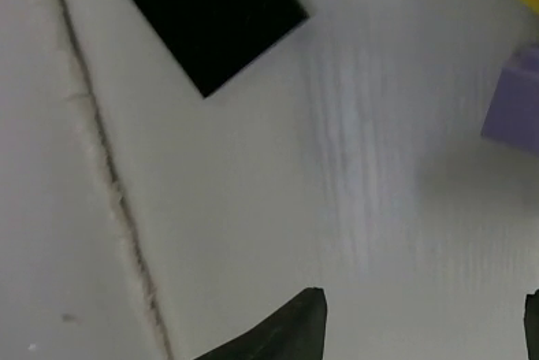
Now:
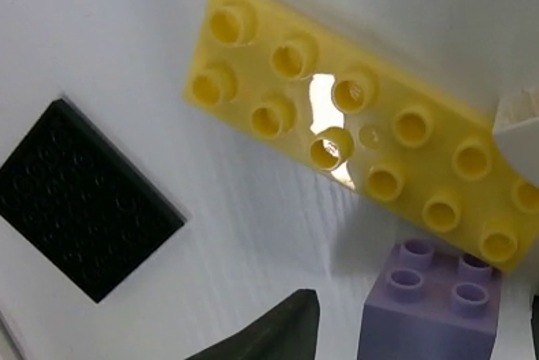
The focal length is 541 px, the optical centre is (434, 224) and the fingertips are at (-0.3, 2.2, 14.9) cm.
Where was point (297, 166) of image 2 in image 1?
out of view
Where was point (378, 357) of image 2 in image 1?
[504, 127]
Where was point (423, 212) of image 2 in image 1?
out of view
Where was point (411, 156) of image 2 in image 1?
out of view
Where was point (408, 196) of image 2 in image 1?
out of view
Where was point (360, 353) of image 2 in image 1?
[487, 123]
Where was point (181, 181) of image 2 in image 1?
out of view
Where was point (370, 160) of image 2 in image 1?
out of view
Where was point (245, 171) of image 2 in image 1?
out of view
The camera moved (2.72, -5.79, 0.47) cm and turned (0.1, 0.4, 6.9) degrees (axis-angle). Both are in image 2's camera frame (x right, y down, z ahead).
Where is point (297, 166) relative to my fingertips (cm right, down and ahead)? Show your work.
In image 1: out of view, so can't triangulate
Depth ≈ 14.6 cm
Right of the camera = (x - centre x) * depth / focal length = (297 - 434) * 14.6 / 541 = -3.7 cm
Down from the camera = (y - centre y) * depth / focal length = (166 - 224) * 14.6 / 541 = -1.6 cm
Offset = (right, down, depth) - fingertips = (-3.7, -1.6, 14.6) - (-0.3, 2.2, 14.9) = (-3.4, -3.8, -0.3) cm
Would closing now pinch that exact spot? no
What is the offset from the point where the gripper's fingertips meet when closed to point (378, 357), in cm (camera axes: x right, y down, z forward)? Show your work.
In image 1: (504, 127)
Lens distortion: small
Without the rotation = (504, 127) rotated by (-0.1, -0.4, -6.9) degrees = (488, 121)
Shift in y = 121 - 357 = -236 px
Pixels from centre = 121 - 224 = -103 px
Depth = (focal length * move down - pixels from centre * move ahead) / shift = (541 * (-5.79) - (-103) * 0.47) / (-236) = (-3132.39 - (-48.41)) / (-236) = -3083.98 / (-236) = 13.1 cm
Right of the camera = (x - centre x) * depth / focal length = (378 - 434) * 13.1 / 541 = -1.4 cm
Down from the camera = (y - centre y) * depth / focal length = (357 - 224) * 13.1 / 541 = 3.2 cm
Offset = (right, down, depth) - fingertips = (-1.4, 3.2, 13.1) - (-0.3, 2.2, 14.9) = (-1.1, 1.0, -1.8) cm
Would closing now pinch that exact spot? yes
